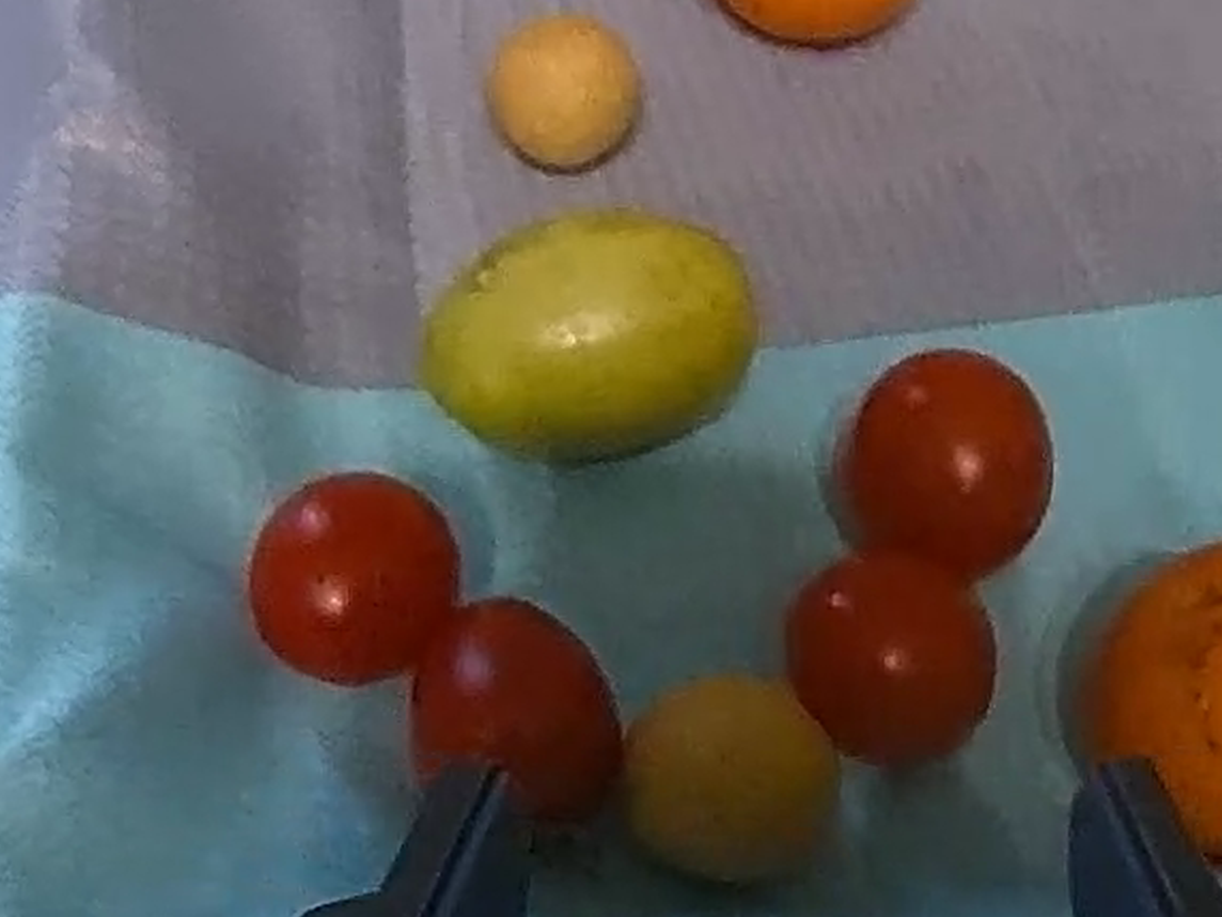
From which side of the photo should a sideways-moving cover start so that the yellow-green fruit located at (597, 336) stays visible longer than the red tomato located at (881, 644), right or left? right
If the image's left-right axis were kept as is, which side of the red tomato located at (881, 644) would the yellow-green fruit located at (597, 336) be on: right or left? left
